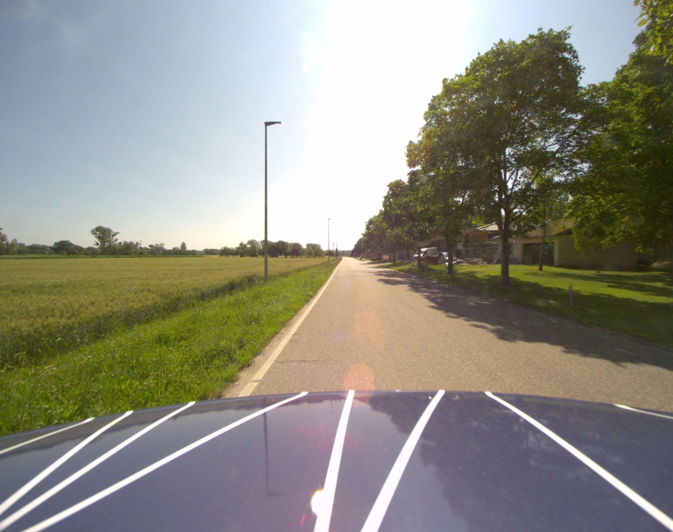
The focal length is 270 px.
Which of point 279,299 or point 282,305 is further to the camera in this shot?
point 279,299

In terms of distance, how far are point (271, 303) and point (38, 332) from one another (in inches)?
189

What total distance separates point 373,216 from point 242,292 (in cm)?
4755

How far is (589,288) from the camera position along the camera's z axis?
12093mm

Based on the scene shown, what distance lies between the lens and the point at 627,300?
8.86 m

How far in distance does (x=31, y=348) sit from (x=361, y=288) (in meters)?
10.7

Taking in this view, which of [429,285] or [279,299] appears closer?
[279,299]

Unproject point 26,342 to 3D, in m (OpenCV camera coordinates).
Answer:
(-4.50, 1.11, 4.20)

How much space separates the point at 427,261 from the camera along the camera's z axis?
3018 cm

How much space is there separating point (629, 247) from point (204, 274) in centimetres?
3926

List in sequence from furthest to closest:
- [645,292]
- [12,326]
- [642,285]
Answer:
[642,285] → [645,292] → [12,326]

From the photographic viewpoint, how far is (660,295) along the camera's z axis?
32.3 ft

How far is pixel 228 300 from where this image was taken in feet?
31.3

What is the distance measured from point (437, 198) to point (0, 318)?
1228 centimetres

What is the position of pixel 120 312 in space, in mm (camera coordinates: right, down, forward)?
(-4763, 1017, 6241)

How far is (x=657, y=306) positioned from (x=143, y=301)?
15.2m

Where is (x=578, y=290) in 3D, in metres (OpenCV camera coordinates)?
(11.06, 1.13, 11.47)

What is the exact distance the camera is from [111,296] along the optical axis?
8.70 m

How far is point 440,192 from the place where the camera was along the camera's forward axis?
10465 millimetres

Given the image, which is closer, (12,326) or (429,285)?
(12,326)

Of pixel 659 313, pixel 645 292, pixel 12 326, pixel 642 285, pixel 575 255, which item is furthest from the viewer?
pixel 575 255

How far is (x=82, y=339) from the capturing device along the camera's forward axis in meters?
4.96

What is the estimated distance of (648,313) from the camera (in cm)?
698
